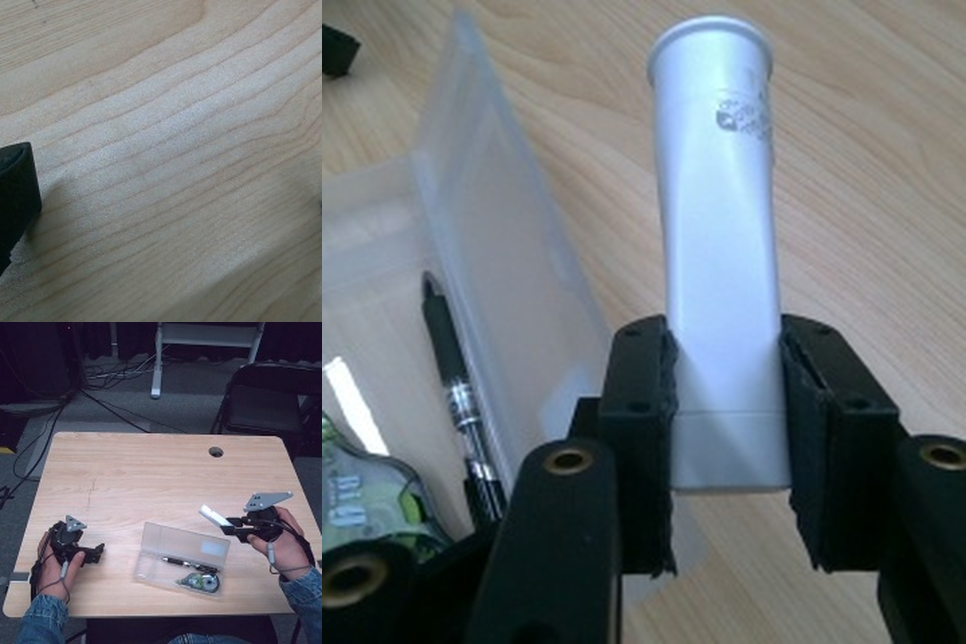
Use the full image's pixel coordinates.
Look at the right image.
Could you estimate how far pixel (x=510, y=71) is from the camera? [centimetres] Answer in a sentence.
The camera is separated from pixel (x=510, y=71) by 31.5 cm.
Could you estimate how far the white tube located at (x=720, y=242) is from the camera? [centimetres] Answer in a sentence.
The camera is separated from the white tube located at (x=720, y=242) by 10.4 cm.
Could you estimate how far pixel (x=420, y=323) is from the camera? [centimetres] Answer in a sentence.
The camera is separated from pixel (x=420, y=323) by 24.3 cm.
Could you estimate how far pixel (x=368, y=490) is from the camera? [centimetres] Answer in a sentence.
The camera is separated from pixel (x=368, y=490) by 19.7 cm.
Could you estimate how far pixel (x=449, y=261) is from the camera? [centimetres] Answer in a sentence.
The camera is separated from pixel (x=449, y=261) by 25.7 cm.
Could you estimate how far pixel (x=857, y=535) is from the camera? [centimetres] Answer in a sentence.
The camera is separated from pixel (x=857, y=535) by 7.5 cm.
